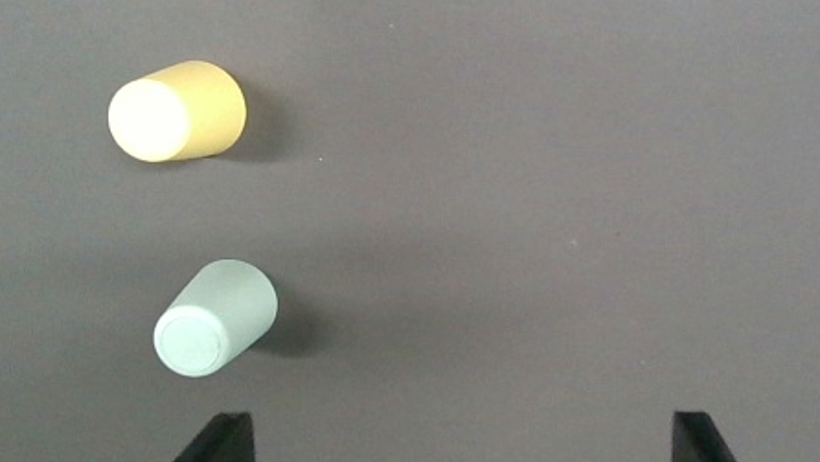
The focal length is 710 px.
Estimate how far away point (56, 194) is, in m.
0.582
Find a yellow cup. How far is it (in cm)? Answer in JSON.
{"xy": [182, 111], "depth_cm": 48.8}
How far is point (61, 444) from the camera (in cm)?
63.0
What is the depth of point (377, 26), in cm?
55.4
